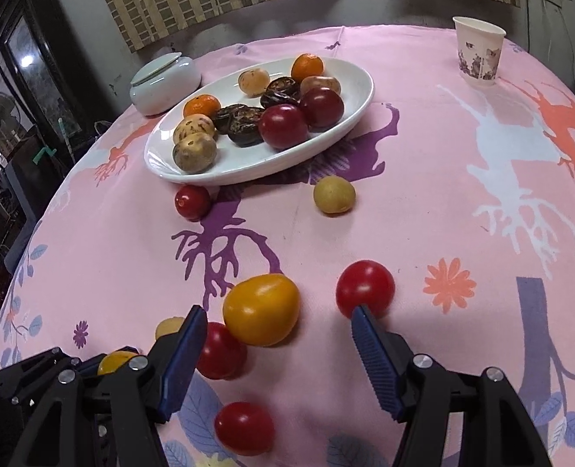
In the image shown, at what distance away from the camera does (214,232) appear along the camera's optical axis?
202mm

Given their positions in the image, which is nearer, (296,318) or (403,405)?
(403,405)

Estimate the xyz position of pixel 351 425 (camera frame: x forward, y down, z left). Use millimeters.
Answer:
(105, 95, -33)

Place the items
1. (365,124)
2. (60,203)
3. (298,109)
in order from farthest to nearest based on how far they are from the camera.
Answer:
1. (60,203)
2. (365,124)
3. (298,109)

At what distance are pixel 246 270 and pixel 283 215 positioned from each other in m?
0.05

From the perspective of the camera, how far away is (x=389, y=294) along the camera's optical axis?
0.407ft

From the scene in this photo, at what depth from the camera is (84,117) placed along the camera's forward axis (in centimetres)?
98.0

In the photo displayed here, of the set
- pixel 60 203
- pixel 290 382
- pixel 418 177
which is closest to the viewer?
pixel 290 382

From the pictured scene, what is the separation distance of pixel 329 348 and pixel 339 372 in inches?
0.57

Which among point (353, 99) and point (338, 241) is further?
point (353, 99)

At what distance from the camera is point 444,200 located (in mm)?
165

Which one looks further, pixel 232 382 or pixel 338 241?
pixel 338 241

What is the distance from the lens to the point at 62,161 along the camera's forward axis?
3.904 ft

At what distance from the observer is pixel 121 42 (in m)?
0.85

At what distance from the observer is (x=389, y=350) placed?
80mm

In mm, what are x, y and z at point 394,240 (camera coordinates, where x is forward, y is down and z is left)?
(160, 4, -68)

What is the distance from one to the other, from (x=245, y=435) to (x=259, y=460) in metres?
0.03

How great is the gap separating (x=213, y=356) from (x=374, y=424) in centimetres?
9.0

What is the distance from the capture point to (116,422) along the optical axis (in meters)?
0.04

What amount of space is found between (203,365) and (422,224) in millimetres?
157

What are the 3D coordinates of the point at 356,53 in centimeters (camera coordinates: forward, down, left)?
(33.4, -28.0, -10.8)

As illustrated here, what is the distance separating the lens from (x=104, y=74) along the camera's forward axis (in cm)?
99.3

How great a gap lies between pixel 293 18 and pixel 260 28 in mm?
137
